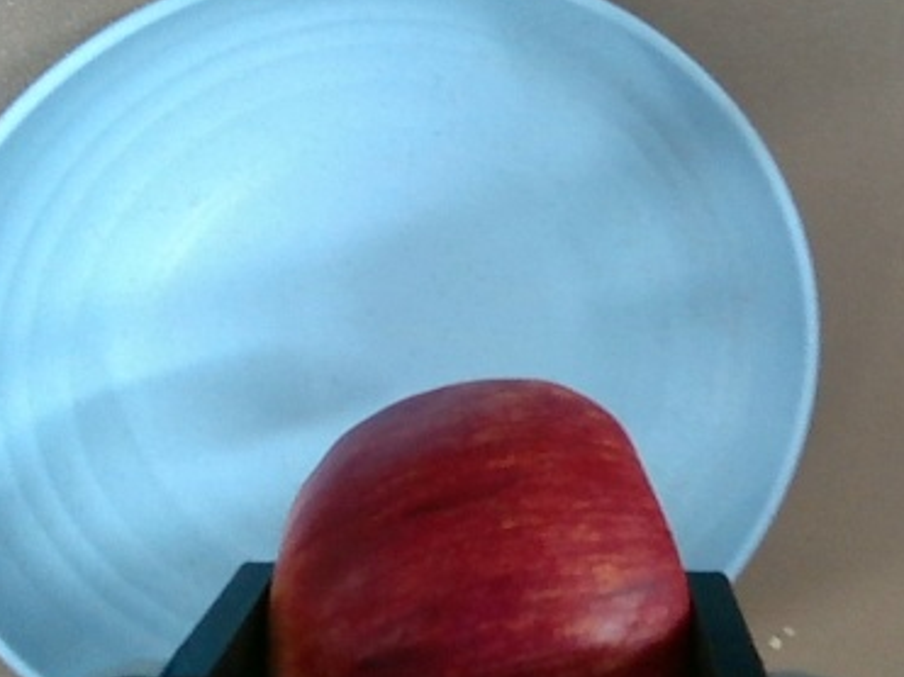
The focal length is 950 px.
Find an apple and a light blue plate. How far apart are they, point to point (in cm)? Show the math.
Apple: pixel (481, 600), depth ≈ 12.7 cm
Light blue plate: pixel (330, 186), depth ≈ 20.7 cm
Difference across the image ≈ 7.5 cm
Depth difference = 20.7 − 12.7 = 8.0 cm
Straight-line distance = √(difference across the image² + depth difference²) = √(7.5² + 8.0²) = 11.0 cm
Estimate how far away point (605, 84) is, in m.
0.203
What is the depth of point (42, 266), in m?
0.192
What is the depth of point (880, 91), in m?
0.241
